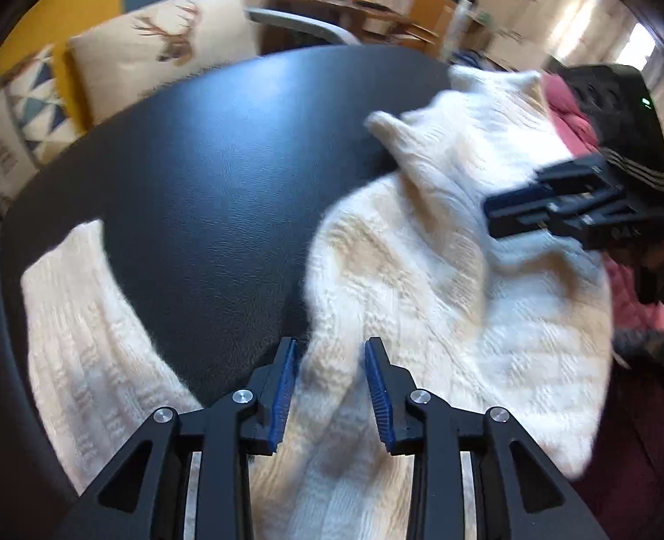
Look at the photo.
<question>How far would I have to move to get from the white knit sweater near (443, 291) to the point at (476, 320) in a straight line?</question>
<answer>~1.1 inches</answer>
<question>Is the point at (154, 381) nearer the camera than the point at (476, 320) is? (yes/no)</question>
<answer>yes</answer>
<question>Has the white knit sweater near (443, 291) got more than 3 inches of space between it and the camera? (yes/no)</question>
<answer>yes</answer>
<question>Depth estimate for the point at (551, 180), please.</question>
<answer>~5.0 inches</answer>
<question>If I'm looking through this camera, how far away is the point at (266, 492)?</question>
<answer>~3.3 inches</answer>
<question>Which sits in front relative to the camera, the point at (509, 266) or the point at (363, 154)?</question>
<answer>the point at (509, 266)</answer>
<question>Compute the depth of the point at (382, 496) in camera coordinates.</question>
<answer>~3.4 inches</answer>
